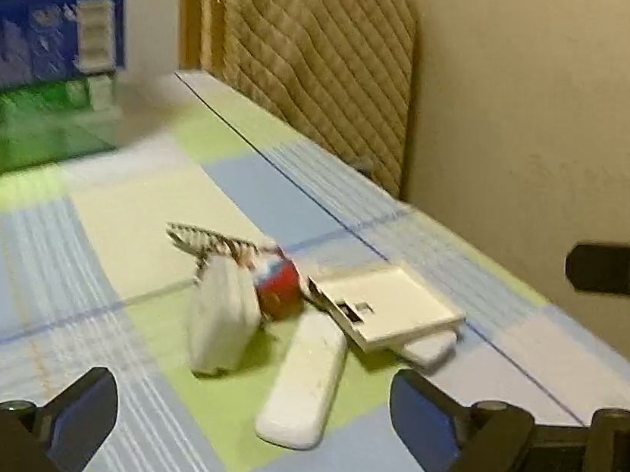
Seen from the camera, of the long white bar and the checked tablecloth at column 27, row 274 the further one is the checked tablecloth.
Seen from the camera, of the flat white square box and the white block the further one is the flat white square box.
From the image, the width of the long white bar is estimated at 40 mm.
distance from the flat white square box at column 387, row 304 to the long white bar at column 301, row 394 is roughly 110 mm
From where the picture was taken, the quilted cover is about 886 mm away.
